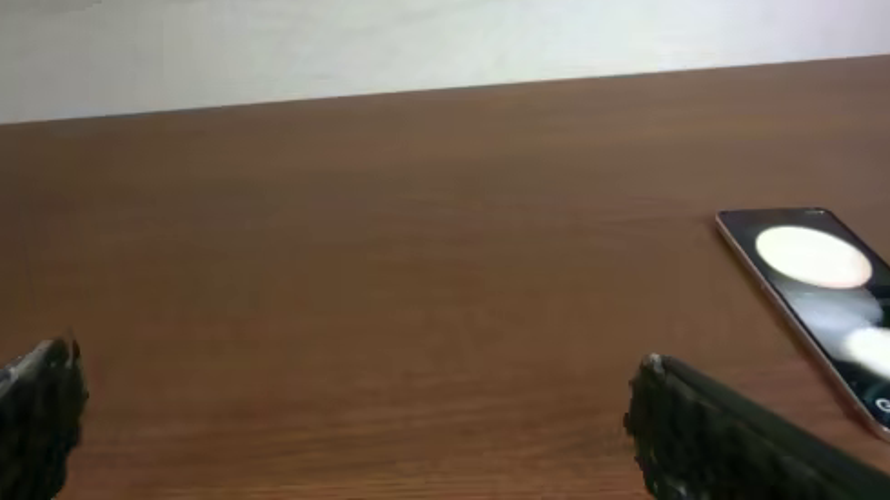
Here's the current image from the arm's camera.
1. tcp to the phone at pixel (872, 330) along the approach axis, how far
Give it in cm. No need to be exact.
16
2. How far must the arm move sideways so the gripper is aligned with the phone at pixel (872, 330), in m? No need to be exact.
right: 0.26
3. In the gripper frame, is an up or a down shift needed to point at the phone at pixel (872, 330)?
down
